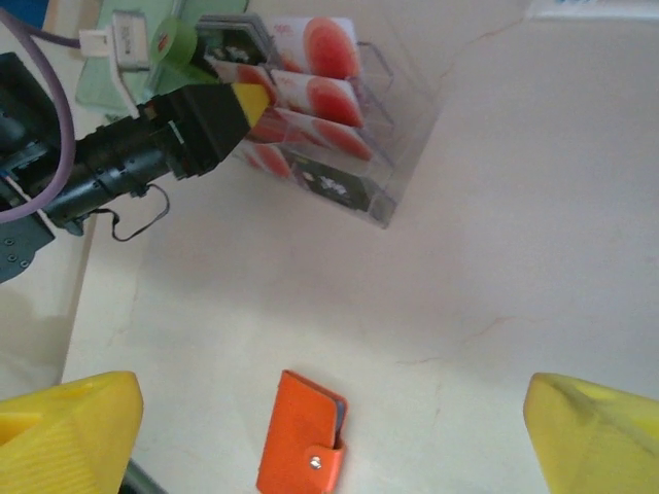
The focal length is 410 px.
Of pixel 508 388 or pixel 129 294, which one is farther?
pixel 129 294

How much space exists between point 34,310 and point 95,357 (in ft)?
0.579

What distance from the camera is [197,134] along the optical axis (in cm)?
30.3

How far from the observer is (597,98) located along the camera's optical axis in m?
0.248

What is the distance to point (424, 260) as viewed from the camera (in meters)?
0.302

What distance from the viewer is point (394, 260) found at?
0.318m

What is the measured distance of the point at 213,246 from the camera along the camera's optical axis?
1.557 ft

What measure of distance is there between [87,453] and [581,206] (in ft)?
0.880

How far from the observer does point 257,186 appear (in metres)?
0.442

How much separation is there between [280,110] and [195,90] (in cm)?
7.1

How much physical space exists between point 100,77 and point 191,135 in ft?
1.216

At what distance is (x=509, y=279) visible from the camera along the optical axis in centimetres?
26.3

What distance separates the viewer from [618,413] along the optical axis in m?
0.071

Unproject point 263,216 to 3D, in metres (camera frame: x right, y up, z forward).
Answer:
(-0.068, 0.032, 0.427)

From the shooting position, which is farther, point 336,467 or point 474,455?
point 336,467

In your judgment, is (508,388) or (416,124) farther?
(416,124)

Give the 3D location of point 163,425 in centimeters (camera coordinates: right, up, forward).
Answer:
(-19.5, -21.2, 47.7)

